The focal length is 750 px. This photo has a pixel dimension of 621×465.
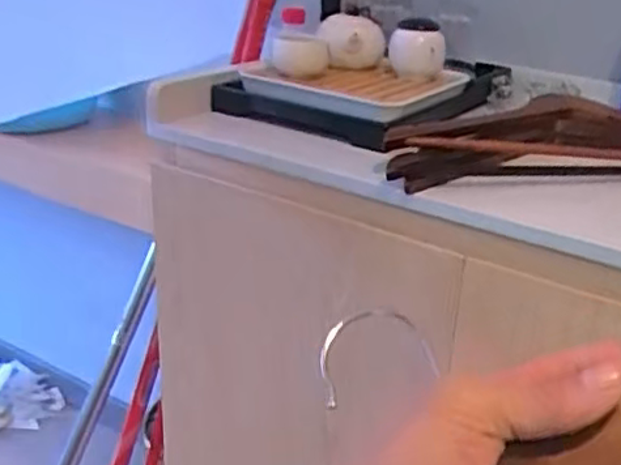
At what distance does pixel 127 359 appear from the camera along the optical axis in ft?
3.41

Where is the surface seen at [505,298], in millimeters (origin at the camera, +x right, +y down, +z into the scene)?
(163, 55, 611)

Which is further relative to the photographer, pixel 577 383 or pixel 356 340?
pixel 356 340

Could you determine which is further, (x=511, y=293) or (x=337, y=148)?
(x=337, y=148)

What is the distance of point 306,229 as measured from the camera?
717 mm

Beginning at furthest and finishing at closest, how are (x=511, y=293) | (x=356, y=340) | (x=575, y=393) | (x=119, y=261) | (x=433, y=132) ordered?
(x=119, y=261), (x=356, y=340), (x=433, y=132), (x=511, y=293), (x=575, y=393)

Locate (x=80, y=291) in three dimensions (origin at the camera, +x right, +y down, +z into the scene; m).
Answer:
(-0.492, 0.128, 1.659)

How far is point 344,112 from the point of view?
743 mm

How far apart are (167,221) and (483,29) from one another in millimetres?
575

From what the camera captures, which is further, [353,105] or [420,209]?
[353,105]

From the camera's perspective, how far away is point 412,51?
2.773ft

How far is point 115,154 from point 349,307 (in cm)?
41.4

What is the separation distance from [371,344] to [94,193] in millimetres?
500

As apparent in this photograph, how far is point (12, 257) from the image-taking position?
1670mm

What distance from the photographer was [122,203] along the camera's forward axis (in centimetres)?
103.4

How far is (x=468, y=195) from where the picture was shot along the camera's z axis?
2.177 ft

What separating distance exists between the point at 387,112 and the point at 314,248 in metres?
0.15

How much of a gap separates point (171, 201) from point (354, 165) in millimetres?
223

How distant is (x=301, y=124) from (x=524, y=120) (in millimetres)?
228

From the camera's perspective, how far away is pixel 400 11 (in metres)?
0.96

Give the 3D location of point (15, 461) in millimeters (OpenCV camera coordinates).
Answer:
(-596, 466, 1578)

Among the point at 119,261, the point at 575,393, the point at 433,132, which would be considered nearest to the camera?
the point at 575,393

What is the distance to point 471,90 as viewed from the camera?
85.8 cm
